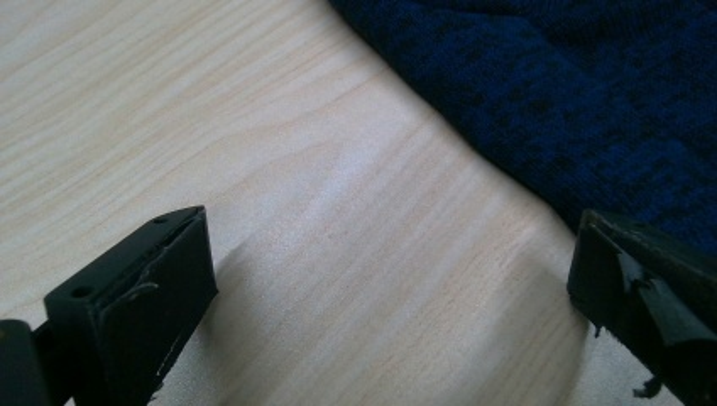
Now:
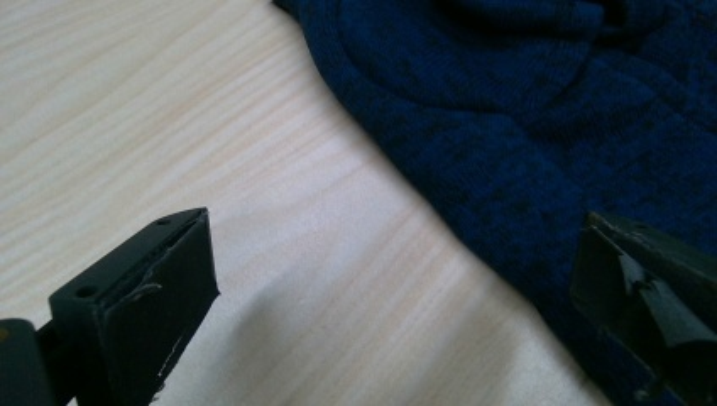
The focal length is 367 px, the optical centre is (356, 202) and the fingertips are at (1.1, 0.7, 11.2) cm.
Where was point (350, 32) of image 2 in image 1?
out of view
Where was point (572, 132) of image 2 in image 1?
[595, 33]
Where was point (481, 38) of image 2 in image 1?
out of view
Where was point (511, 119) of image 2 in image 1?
[528, 21]
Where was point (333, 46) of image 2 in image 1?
out of view
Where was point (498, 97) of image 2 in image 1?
out of view
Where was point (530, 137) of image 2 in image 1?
[549, 41]
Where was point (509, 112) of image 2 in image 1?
[526, 15]
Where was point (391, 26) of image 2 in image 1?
out of view
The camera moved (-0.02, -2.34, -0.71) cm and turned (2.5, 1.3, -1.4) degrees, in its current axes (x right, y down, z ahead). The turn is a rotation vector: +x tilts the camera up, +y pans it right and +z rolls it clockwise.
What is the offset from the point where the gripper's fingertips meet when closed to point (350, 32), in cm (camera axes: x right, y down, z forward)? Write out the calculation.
In image 1: out of view, so can't triangulate
Depth: about 14.0 cm
Right of the camera = (x - centre x) * depth / focal length = (350 - 356) * 14.0 / 367 = -0.2 cm
Down from the camera = (y - centre y) * depth / focal length = (32 - 202) * 14.0 / 367 = -6.5 cm
From the fingertips = (right, down, depth) - fingertips = (-0.2, -6.5, 14.0) - (1.1, 0.7, 11.2) = (-1.3, -7.2, 2.8) cm
If I closed now, would that point be between the fingertips? no
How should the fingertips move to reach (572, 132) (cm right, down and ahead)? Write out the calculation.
In image 1: (595, 33)
Lens distortion: small
With the camera's turn undone = (595, 33) rotated by (-2.5, -1.3, 1.4) degrees = (583, 60)
Parallax in y = 60 - 132 = -72 px
Pixels from centre = 60 - 202 = -142 px
Depth = (focal length * move down - pixels from centre * move ahead) / parallax = (367 * (-2.34) - (-142) * (-0.71)) / (-72) = (-858.78 - 100.82) / (-72) = -959.6 / (-72) = 13.3 cm
Right of the camera = (x - centre x) * depth / focal length = (572 - 356) * 13.3 / 367 = 7.8 cm
Down from the camera = (y - centre y) * depth / focal length = (132 - 202) * 13.3 / 367 = -2.5 cm
From the fingertips = (right, down, depth) - fingertips = (7.8, -2.5, 13.3) - (1.1, 0.7, 11.2) = (6.7, -3.2, 2.1) cm
If I closed now, would that point be between the fingertips? no
